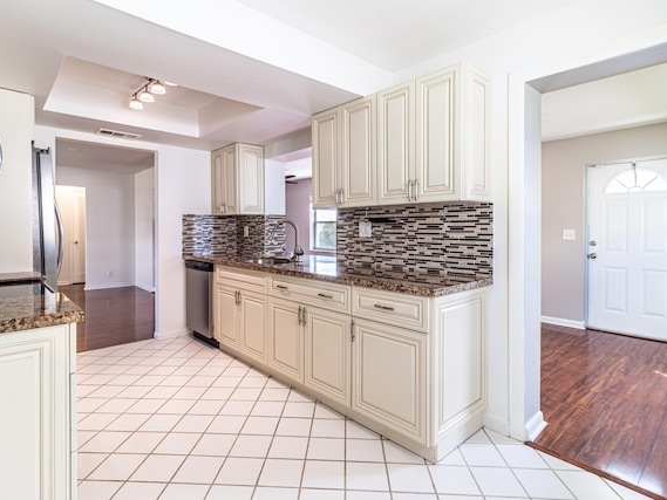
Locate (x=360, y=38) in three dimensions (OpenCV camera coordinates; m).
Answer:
(0.16, -1.28, 2.28)

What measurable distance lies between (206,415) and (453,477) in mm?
1492

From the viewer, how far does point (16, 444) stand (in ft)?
3.83

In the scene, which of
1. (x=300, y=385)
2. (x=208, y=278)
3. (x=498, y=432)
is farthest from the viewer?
(x=208, y=278)

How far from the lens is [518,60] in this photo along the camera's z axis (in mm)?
2130

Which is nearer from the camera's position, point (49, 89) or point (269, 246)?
point (49, 89)

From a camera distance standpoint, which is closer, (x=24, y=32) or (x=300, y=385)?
(x=24, y=32)

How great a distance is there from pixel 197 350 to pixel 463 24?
345cm

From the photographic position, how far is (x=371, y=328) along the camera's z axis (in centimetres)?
212

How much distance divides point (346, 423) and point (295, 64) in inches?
84.5

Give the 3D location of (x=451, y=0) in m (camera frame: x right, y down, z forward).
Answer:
(0.60, -1.26, 1.91)

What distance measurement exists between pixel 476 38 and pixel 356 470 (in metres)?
2.51

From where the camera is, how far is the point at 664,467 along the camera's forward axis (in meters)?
1.87

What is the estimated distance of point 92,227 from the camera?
7.46m

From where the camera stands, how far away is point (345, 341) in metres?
2.28

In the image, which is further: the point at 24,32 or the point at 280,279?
the point at 280,279

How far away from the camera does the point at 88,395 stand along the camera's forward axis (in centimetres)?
269

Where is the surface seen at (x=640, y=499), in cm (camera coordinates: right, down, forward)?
(134, 109, 164)

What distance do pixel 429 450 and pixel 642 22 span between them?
89.4 inches

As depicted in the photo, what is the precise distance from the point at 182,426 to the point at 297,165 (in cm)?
490

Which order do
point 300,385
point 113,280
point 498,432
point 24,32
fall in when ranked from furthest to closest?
point 113,280 > point 300,385 > point 498,432 > point 24,32

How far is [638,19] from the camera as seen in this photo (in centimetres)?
173

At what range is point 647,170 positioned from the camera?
408 cm
